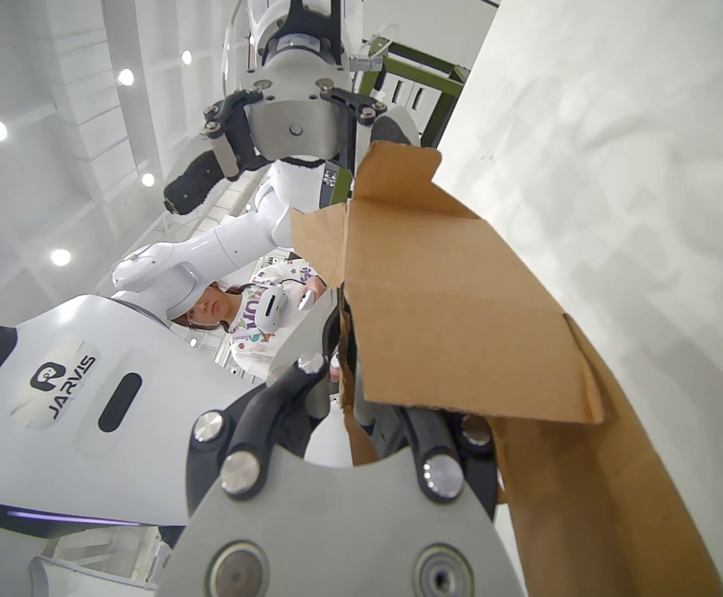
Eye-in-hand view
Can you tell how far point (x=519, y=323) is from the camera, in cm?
About 8 cm
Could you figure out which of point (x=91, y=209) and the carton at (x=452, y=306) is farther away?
Point (x=91, y=209)
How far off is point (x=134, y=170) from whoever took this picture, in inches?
About 159 in
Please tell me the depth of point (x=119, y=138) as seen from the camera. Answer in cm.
About 365 cm
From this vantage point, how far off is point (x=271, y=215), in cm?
About 48 cm
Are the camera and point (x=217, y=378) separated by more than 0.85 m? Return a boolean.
False
